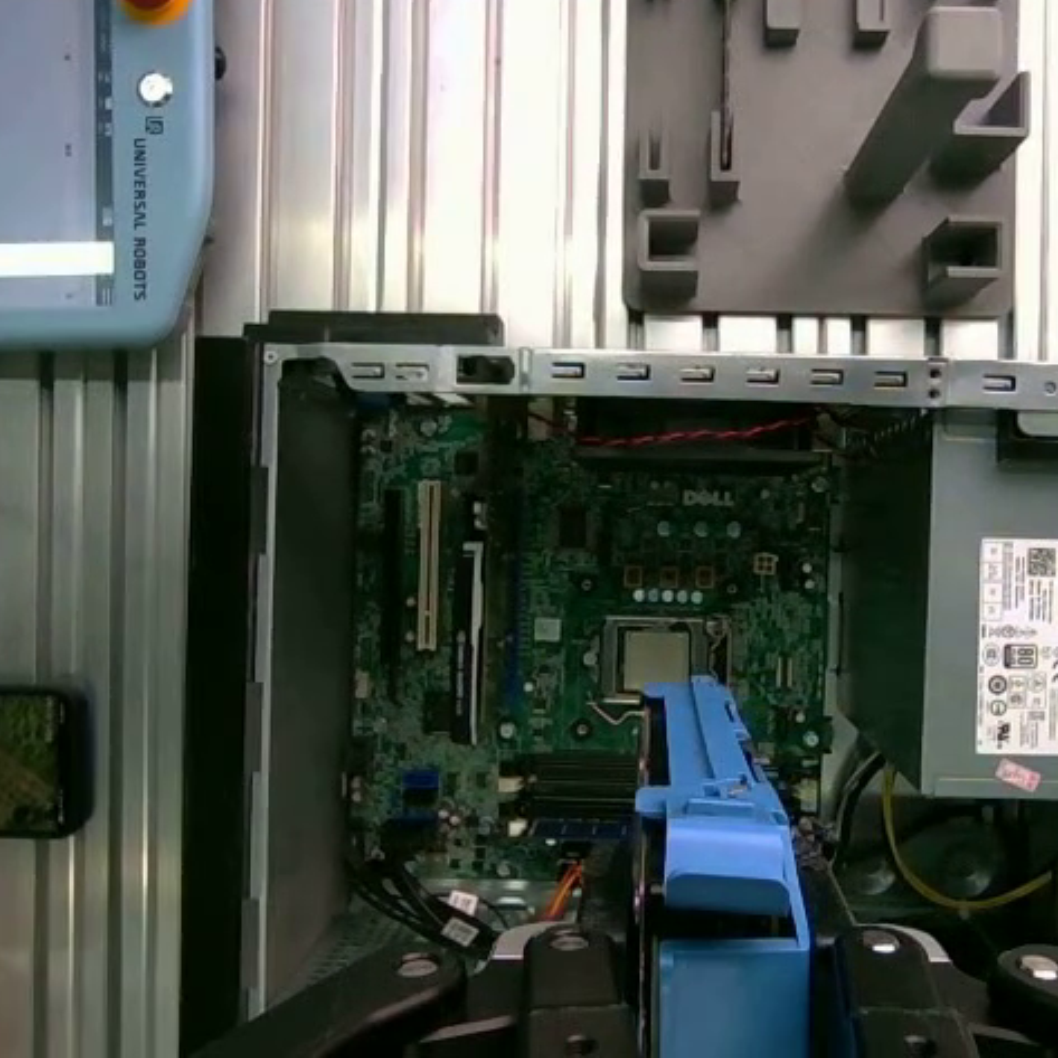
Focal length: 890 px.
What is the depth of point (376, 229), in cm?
47.2
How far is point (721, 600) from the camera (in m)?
0.455
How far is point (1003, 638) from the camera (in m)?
0.315
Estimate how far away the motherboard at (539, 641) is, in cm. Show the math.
Real span ≈ 24.4 cm
Opposite edges: (355, 636), (827, 649)
Span in the image = √((827 − 355)² + (649 − 636)²) = 472 px
Depth = focal length × real span / span in the image = 890 × 24.4 / 472 = 46.0 cm
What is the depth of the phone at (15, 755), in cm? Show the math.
Real span ≈ 8.1 cm
Opposite edges: (15, 685), (15, 837)
Span in the image = 837 − 685 = 152 px
Depth = focal length × real span / span in the image = 890 × 8.1 / 152 = 47.4 cm
